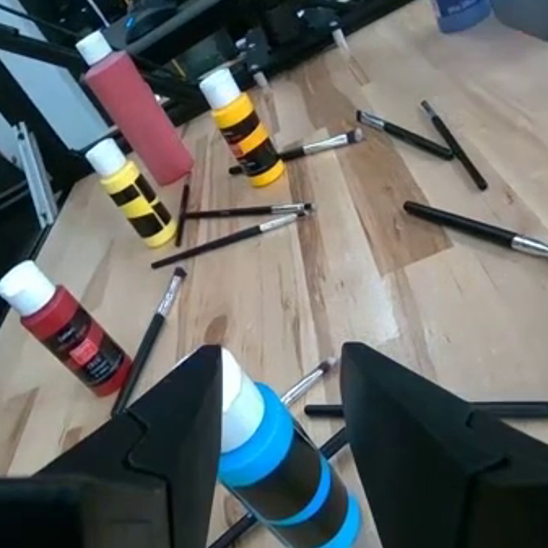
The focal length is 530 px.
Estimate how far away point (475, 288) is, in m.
0.268
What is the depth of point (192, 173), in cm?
57.1
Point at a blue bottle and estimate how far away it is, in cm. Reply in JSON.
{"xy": [462, 12], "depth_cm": 49.8}
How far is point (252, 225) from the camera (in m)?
0.427
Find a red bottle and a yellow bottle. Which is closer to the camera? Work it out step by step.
Red bottle: pixel (116, 82), depth ≈ 51.4 cm
Yellow bottle: pixel (126, 184), depth ≈ 43.7 cm
Compare the depths: 43.7 < 51.4
Answer: yellow bottle
